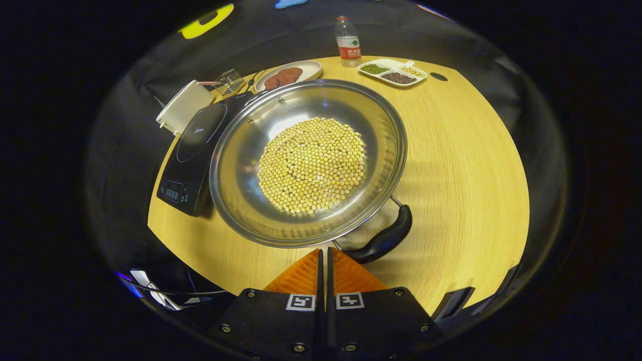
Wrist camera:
Question: Find out if the surface at 333,143 is farther than 9.1 centimetres from the camera
Write 1 for yes and 0 for no.
Answer: 1

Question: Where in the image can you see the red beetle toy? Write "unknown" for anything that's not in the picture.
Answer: unknown

Question: Find the depth of the steel pot. Give it in cm. Roughly is fine. Write numbers in words. Write "unknown" for anything that's not in the picture.
Answer: Twenty-two centimetres

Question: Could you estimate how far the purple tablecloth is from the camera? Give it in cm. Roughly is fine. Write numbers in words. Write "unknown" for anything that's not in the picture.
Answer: unknown

Question: From this vantage point, how far off is the surface at 248,269? Give it in cm. Roughly is fine. Write numbers in words.
Answer: Twenty-two centimetres

